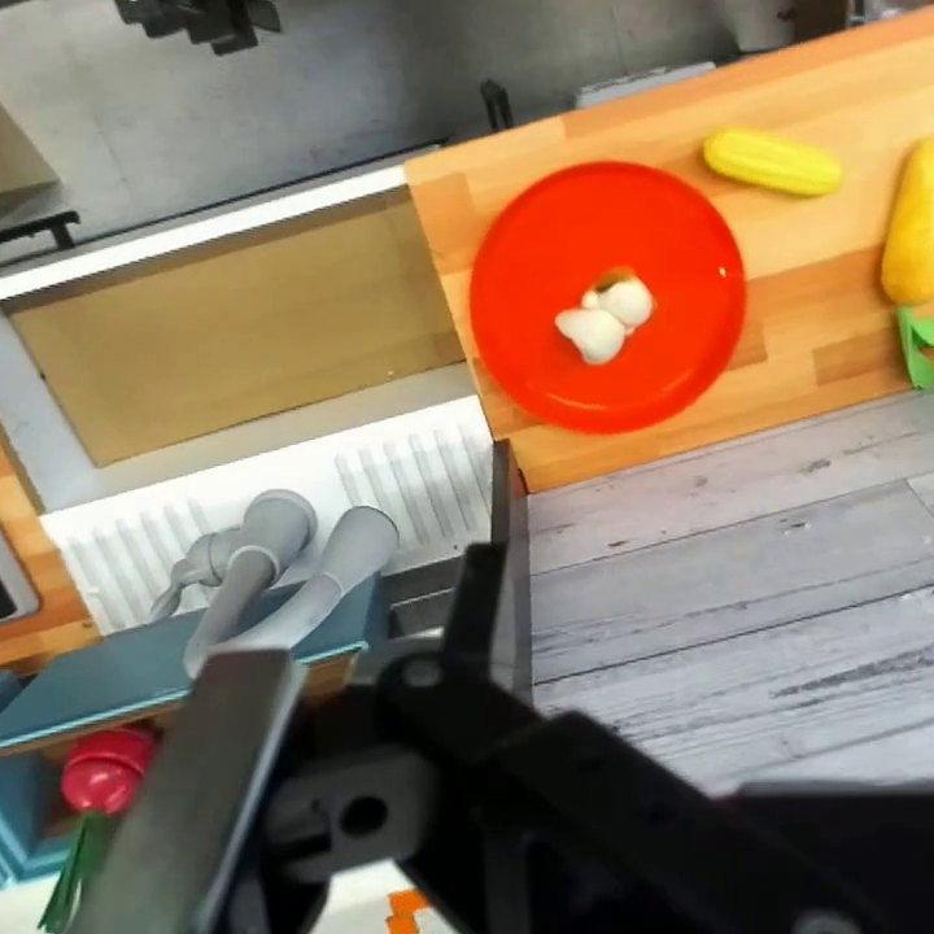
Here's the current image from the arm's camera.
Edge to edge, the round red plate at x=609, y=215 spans 0.175 m.
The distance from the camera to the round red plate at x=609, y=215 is 0.588 m.
